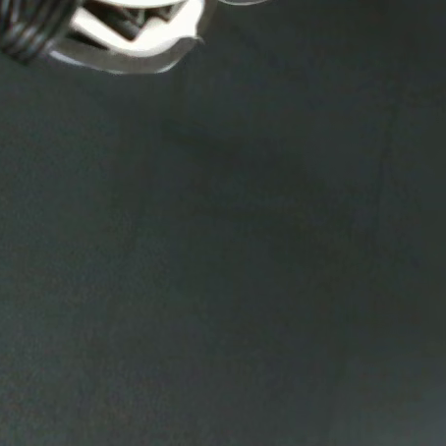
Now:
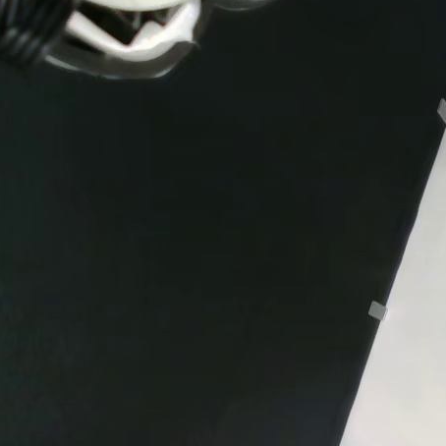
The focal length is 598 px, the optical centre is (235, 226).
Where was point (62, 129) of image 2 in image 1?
[110, 172]
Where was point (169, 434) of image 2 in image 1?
out of view
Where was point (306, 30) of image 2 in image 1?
[362, 49]
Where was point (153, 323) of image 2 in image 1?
[231, 375]
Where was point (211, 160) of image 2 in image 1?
[274, 193]
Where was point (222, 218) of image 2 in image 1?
[294, 255]
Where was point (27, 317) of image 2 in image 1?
[91, 375]
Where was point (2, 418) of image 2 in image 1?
out of view
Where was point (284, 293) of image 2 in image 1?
[376, 334]
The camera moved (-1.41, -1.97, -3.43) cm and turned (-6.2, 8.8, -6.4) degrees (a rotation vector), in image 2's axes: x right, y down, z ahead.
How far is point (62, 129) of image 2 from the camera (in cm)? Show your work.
In image 1: (110, 172)
Lens distortion: small
Without the rotation = (110, 172) rotated by (6.2, -8.8, 6.4) degrees = (18, 82)
Parallax in y = 82 - 129 = -47 px
Pixels from centre = 82 - 226 = -144 px
Depth = (focal length × move down - pixels from centre × move ahead) / parallax = (598 × (-1.97) - (-144) × (-3.43)) / (-47) = (-1178.06 - 493.92) / (-47) = -1671.98 / (-47) = 35.6 cm
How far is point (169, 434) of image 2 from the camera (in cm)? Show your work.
In image 1: out of view, so can't triangulate
Estimated depth ≈ 49.2 cm
